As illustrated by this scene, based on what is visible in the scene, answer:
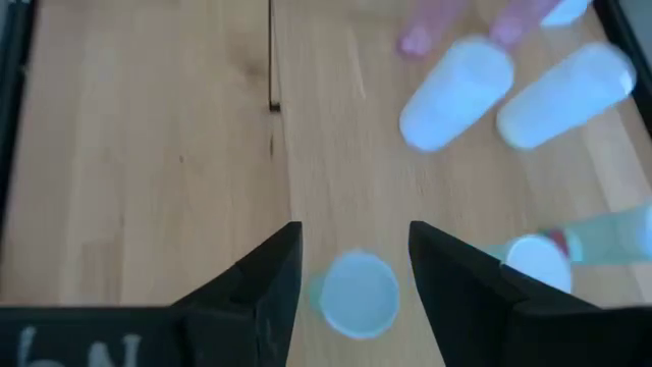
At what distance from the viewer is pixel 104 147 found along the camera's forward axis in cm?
31.3

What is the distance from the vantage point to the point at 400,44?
0.214 meters

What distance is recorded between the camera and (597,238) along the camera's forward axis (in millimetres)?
162

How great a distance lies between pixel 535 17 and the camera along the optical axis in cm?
20.5

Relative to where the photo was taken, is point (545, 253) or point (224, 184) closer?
point (545, 253)

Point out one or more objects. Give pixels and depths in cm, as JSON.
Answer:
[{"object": "pale green bottle", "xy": [355, 294], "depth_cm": 10.7}]

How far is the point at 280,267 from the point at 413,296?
11.8 centimetres

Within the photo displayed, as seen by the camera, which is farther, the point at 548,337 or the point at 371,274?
the point at 371,274

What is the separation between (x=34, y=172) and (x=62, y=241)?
0.071m

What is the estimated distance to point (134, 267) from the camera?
28.6 cm

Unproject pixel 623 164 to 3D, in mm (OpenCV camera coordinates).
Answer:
(363, -23, 399)

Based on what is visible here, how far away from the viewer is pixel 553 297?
6.0cm

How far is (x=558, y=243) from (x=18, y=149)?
43.4 cm

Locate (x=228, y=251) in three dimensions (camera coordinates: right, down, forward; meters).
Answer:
(-0.088, 0.062, 0.302)

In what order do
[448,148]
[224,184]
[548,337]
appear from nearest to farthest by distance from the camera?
[548,337] < [448,148] < [224,184]

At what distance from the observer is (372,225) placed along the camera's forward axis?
0.179 meters

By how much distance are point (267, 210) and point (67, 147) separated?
0.196 m

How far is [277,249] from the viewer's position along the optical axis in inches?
3.30
